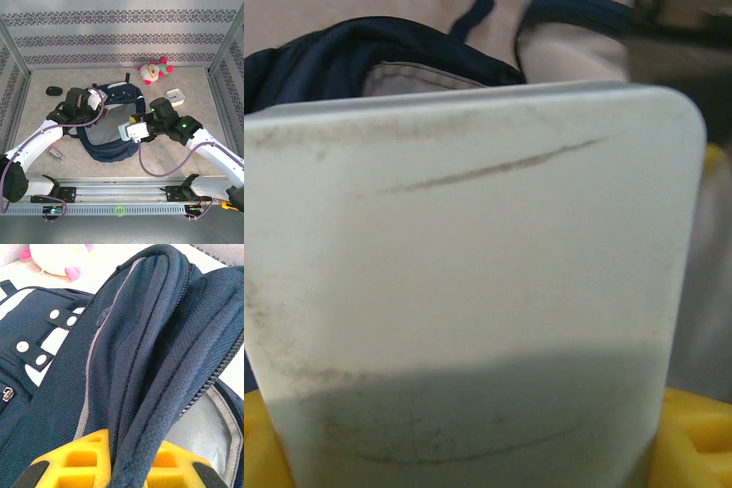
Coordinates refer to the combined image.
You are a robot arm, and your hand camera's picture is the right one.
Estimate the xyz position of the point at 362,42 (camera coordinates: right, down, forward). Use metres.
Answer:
(-0.079, -0.128, 0.247)

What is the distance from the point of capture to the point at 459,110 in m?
0.05

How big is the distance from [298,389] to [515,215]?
0.138 feet

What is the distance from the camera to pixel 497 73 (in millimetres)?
342

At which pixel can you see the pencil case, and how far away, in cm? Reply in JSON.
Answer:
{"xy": [448, 254], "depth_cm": 5.3}

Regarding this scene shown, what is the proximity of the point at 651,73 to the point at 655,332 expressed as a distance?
0.12 meters

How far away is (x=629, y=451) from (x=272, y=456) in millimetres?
62

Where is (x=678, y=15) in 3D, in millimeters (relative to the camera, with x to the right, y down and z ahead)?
(66, -79, 143)

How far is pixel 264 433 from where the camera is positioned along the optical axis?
6.4cm

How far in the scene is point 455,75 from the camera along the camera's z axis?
1.008 ft

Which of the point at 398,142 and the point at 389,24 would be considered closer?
the point at 398,142

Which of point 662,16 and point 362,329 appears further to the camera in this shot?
point 662,16

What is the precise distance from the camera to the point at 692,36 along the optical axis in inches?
5.55

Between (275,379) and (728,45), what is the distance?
160 millimetres

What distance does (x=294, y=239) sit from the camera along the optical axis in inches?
1.95

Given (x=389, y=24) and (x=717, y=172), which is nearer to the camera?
(x=717, y=172)

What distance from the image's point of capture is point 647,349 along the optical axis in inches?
2.45

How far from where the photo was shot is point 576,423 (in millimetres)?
68
